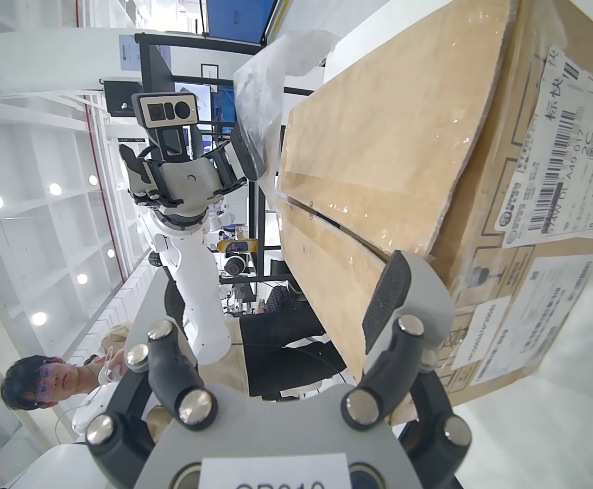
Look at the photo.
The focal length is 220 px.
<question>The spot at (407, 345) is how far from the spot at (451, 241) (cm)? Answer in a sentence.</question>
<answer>The direct distance between the spot at (451, 241) and the spot at (407, 345) works out to 5.9 cm.</answer>
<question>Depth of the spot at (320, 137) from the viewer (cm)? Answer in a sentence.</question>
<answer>The z-distance from the camera to the spot at (320, 137) is 20.4 cm.</answer>
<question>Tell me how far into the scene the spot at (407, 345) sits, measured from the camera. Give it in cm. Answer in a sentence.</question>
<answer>Relative to the camera, the spot at (407, 345) sits at a depth of 6.7 cm.</answer>
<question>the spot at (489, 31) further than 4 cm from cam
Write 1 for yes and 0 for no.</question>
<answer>1</answer>
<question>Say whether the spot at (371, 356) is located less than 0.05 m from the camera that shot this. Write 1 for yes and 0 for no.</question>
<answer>0</answer>
